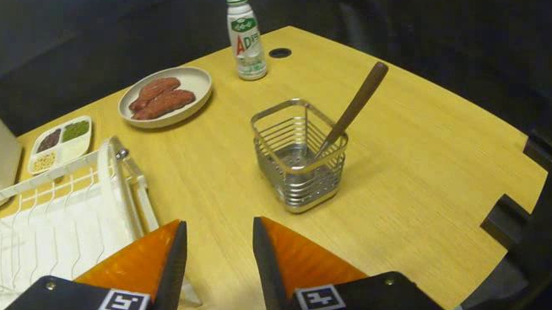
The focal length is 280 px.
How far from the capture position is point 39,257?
25.9cm

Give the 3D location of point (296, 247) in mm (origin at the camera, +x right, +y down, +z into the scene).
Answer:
(11, 48, 119)

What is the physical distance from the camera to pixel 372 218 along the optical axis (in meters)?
0.291

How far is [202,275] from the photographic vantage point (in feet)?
0.856

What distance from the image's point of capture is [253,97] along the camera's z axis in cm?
51.7

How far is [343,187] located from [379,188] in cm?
4.4

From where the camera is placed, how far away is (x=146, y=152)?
43.0 centimetres

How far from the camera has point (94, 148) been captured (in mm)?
450

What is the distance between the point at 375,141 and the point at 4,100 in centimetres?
87.8

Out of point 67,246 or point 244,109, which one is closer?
point 67,246

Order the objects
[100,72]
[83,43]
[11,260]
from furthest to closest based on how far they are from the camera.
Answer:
[100,72] → [83,43] → [11,260]

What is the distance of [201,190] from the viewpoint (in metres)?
0.353

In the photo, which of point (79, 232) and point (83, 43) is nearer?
point (79, 232)

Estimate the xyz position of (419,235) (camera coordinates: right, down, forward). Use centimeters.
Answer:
(15.9, 10.4, 26.0)

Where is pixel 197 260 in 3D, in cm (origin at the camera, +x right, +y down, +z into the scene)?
(-7.9, 13.6, 27.4)

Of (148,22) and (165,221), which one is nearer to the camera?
(165,221)

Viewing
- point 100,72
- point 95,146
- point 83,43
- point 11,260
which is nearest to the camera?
point 11,260

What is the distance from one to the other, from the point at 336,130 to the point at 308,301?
8.07 inches

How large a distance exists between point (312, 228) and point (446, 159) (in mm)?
209

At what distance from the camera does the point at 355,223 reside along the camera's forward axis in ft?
0.950

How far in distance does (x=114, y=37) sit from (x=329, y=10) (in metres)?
0.743

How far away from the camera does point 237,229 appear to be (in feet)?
0.997

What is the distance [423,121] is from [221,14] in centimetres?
62.6
